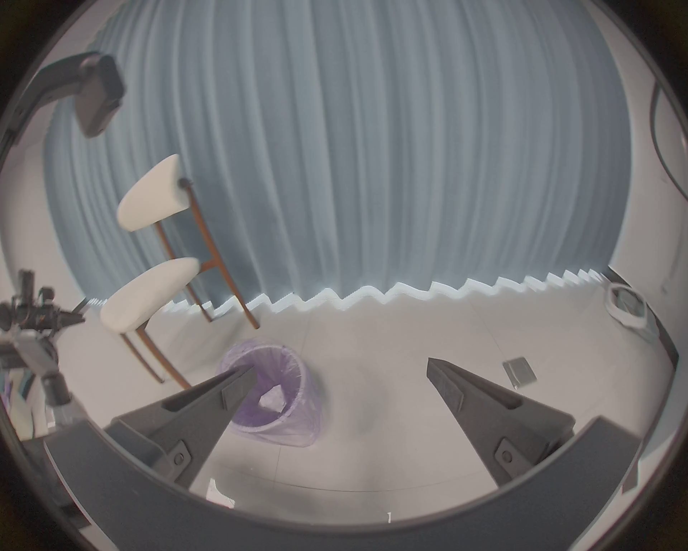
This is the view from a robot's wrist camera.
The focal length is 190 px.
camera range to the point at column 460, row 119 (centimeters): 47.1
range the point at column 281, row 133 to the point at column 340, row 317 (centimeters): 80.5
larger camera distance the point at column 256, row 356 or the point at column 201, row 149: point at column 201, row 149
measured distance the point at column 243, row 165 to the point at column 244, row 138 (centimeters): 11.1
